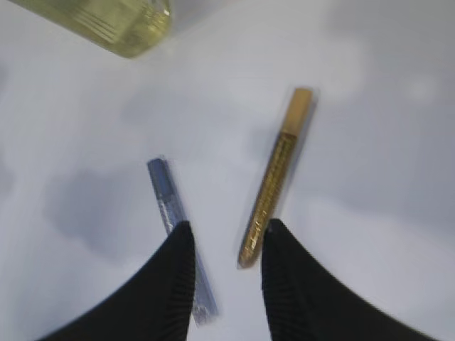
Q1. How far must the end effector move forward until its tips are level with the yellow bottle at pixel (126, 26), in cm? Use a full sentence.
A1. To be level with the yellow bottle at pixel (126, 26), the gripper must still advance 19.5 centimetres.

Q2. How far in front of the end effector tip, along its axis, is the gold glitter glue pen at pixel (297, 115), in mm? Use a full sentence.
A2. Looking down the gripper's axis, the fingertips are behind the gold glitter glue pen at pixel (297, 115) by 122 millimetres.

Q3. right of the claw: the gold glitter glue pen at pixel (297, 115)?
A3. Yes.

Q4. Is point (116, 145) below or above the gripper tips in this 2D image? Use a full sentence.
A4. Point (116, 145) appears above the gripper tips in the 2D image.

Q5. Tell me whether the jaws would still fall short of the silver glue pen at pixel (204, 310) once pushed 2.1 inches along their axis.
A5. Yes.

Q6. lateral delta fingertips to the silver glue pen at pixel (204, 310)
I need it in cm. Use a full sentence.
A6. For the fingers to line up with the silver glue pen at pixel (204, 310), the hand should shift 1.4 centimetres to the left.

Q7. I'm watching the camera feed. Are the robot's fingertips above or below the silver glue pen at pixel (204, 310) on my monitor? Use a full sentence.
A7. The robot's fingertips appear above the silver glue pen at pixel (204, 310) in the picture.

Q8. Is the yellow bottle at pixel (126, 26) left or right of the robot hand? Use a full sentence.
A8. To bring the tool in line with the yellow bottle at pixel (126, 26), nudge it left.

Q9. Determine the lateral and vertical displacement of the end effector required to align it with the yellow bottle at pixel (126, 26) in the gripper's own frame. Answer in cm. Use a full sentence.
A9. To center the yellow bottle at pixel (126, 26) on the tool axis, the gripper moves 7.3 centimetres to the left and 5.3 centimetres up.

